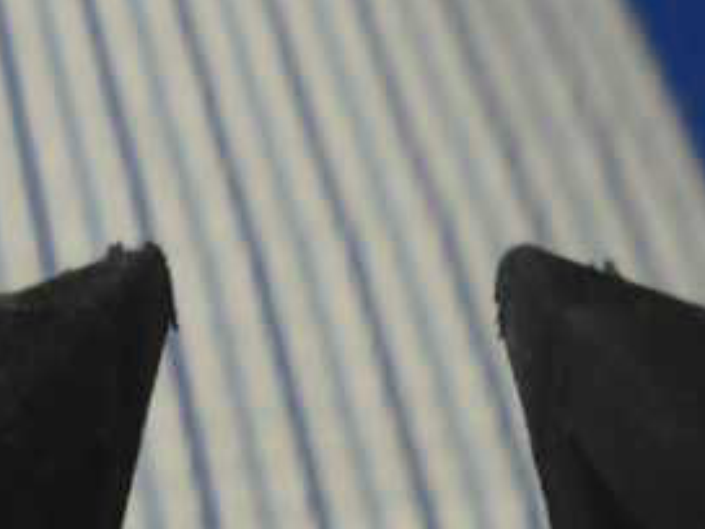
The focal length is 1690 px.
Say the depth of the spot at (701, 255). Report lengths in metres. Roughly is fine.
0.46 m
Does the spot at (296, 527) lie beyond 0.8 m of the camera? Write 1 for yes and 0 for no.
0
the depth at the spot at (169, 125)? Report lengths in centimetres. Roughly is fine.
45 cm
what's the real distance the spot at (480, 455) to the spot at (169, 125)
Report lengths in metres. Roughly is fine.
0.12 m
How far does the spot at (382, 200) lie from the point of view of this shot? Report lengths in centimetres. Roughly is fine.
45 cm
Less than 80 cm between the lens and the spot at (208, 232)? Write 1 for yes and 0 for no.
1
